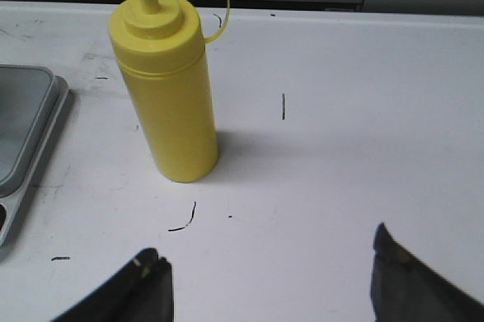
gripper lateral delta to the scale near (34, 95)	left 228 millimeters
gripper lateral delta to the bottle near (157, 36)	left 70 millimeters
gripper advance needed to reach the scale near (34, 95)	299 millimeters
Vertical end effector aim correction toward the bottle near (157, 36) (wrist cam)	up
distance from camera to the bottle near (157, 36)	259 millimeters
